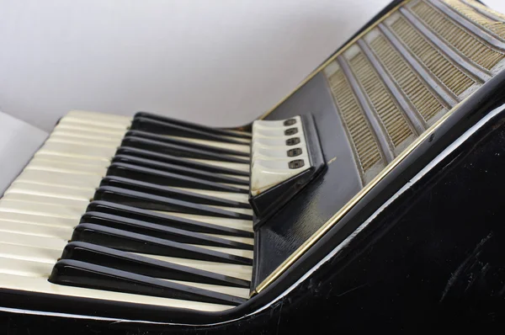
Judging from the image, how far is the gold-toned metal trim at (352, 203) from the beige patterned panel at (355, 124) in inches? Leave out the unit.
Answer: 3.7
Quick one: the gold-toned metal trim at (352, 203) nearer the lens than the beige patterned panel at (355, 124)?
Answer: Yes
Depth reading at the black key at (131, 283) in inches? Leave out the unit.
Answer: 17.0
